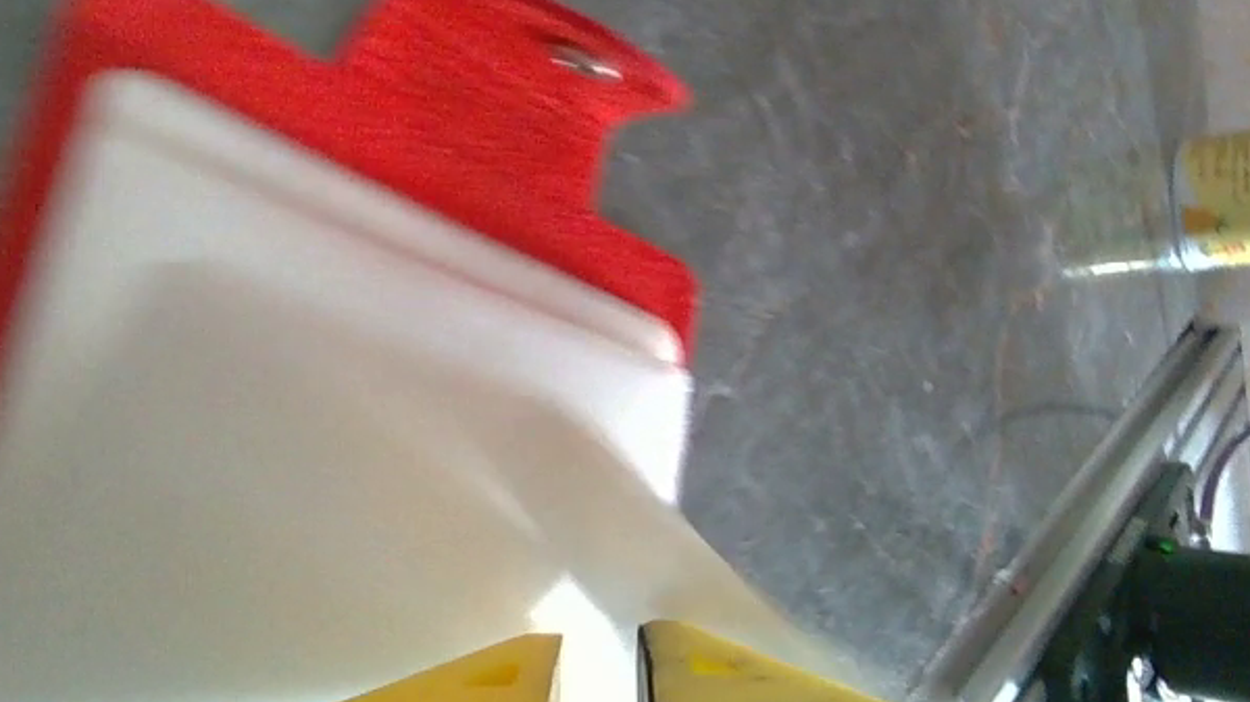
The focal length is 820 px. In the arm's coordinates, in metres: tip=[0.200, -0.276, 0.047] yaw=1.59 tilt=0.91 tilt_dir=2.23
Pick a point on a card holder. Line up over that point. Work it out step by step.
Card holder: pixel (482, 96)
Spot straight below the gripper: (426, 611)
Offset right in the picture: about 0.009 m
Offset up in the picture: about 0.078 m
Picture right, in the arm's axes = (cos(yaw), sin(yaw)) = (cos(1.59), sin(1.59)) = (-0.019, 1.000)
Picture up, in the arm's axes = (-sin(yaw), cos(yaw)) = (-1.000, -0.019)
Move = offset right * picture right + offset up * picture up = 0.009 * (-0.019, 1.000) + 0.078 * (-1.000, -0.019) = (-0.078, 0.008) m
Target = tip + move = (0.200, -0.276) + (-0.078, 0.008) = (0.122, -0.268) m
Distance to move = sqrt((-0.078)^2 + 0.008^2) = 0.078 m
Lined up already (within 0.02 m)? 0.078 >= 0.02, so no
